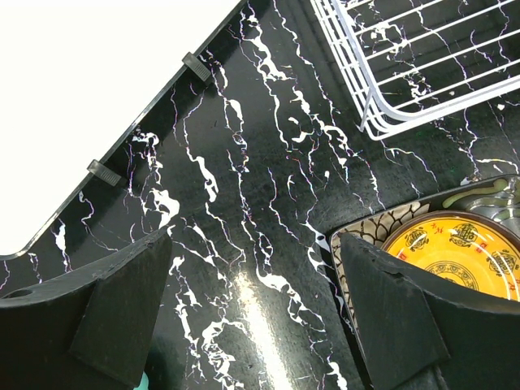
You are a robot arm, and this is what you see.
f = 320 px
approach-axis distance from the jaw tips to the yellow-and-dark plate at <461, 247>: 73 millimeters.
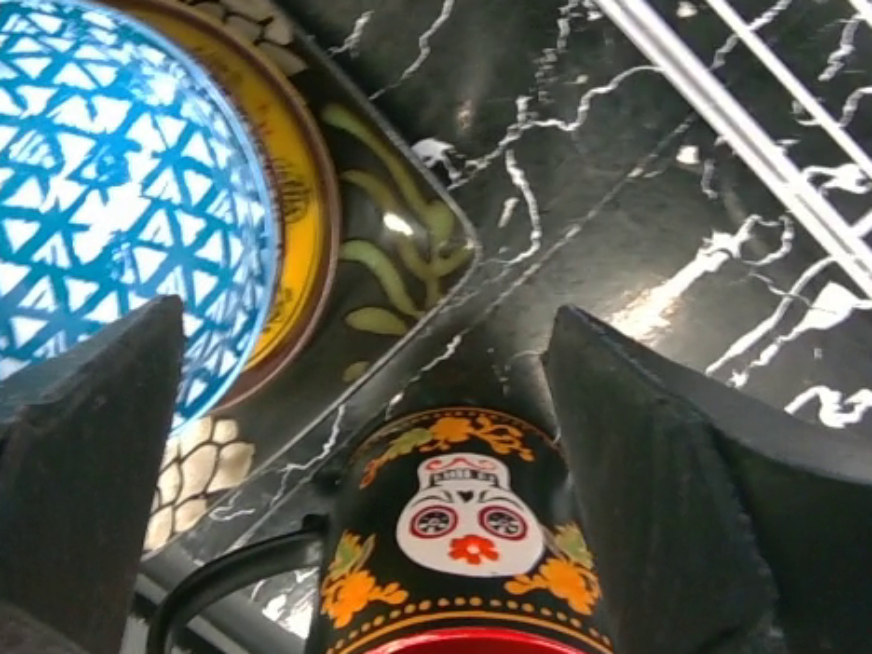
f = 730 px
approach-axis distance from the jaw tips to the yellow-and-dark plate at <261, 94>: 102 millimeters.
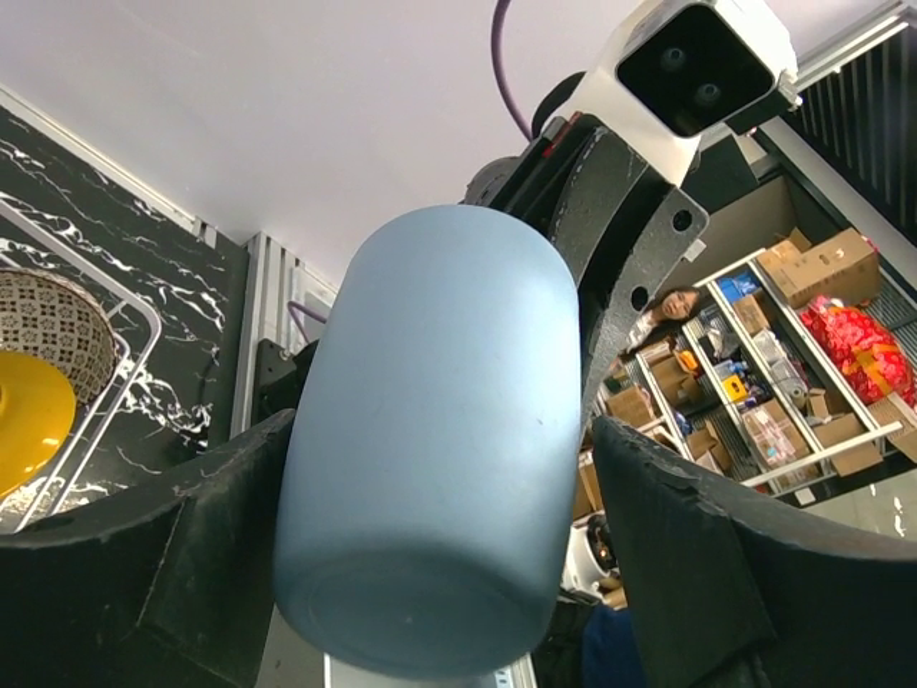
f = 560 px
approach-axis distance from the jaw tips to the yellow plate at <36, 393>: 119 millimeters.
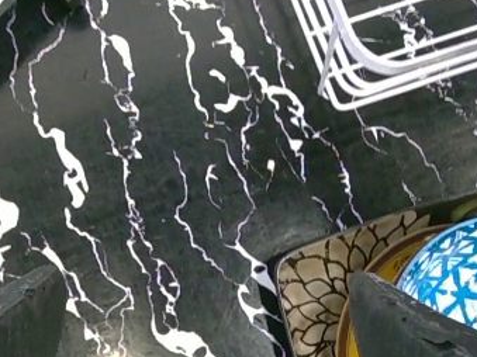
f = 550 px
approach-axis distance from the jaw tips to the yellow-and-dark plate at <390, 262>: 101 millimeters.
